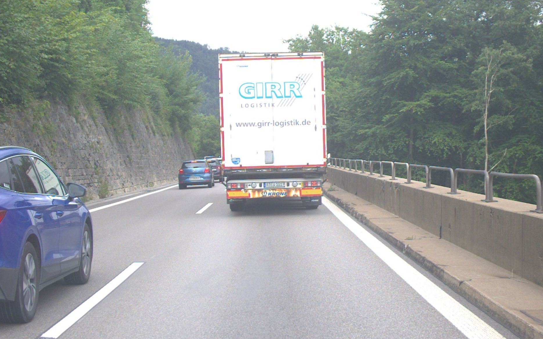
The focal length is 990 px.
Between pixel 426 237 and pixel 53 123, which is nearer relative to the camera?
pixel 426 237

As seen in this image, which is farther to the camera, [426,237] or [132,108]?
[132,108]

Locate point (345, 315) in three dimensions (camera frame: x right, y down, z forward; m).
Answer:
(0.70, 1.38, 9.48)

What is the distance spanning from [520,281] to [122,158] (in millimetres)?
35717

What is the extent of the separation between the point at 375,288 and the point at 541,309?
2707mm

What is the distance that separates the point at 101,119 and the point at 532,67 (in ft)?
153

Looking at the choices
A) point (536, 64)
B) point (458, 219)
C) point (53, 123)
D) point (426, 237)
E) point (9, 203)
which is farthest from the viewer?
point (536, 64)

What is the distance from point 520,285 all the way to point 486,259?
8.51 ft

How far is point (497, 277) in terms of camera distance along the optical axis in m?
11.1

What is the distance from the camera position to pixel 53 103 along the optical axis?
100.0ft

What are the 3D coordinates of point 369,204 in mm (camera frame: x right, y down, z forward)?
(2522, 899, 25474)

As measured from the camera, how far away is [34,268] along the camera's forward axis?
876cm

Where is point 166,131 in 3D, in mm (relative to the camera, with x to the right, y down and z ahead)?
(-7211, -2569, 68145)

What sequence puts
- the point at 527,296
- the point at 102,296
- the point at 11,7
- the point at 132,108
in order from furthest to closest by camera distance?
the point at 132,108 > the point at 11,7 > the point at 102,296 > the point at 527,296

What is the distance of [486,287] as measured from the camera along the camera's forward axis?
1024 centimetres

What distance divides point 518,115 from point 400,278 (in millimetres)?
70230

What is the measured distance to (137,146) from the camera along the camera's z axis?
51.2 metres

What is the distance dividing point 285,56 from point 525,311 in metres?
15.0

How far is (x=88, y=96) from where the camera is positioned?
41.0 m

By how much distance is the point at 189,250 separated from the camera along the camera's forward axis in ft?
52.0

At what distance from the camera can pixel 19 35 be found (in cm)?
2793

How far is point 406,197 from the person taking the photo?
21.1 meters
